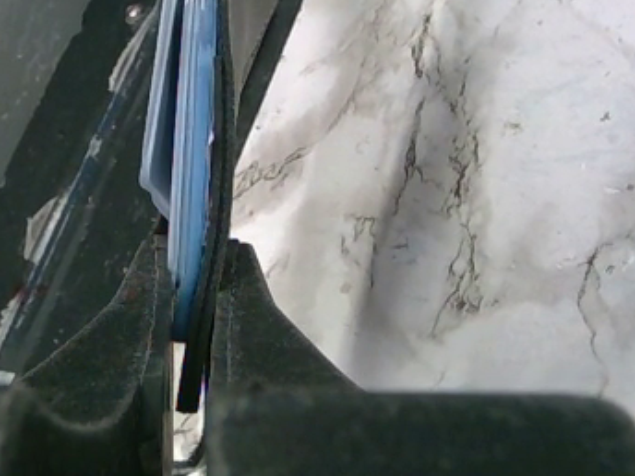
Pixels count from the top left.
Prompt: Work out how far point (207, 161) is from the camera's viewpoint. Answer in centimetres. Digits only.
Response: 11.6

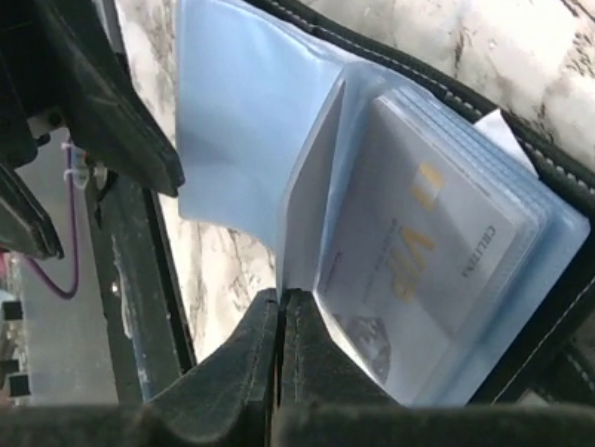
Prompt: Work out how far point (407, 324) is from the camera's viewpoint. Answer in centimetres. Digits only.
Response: 16.0

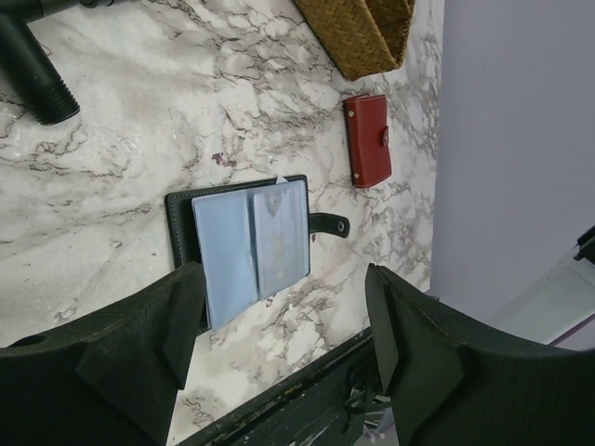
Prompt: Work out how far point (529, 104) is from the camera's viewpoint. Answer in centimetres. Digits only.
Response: 66.9

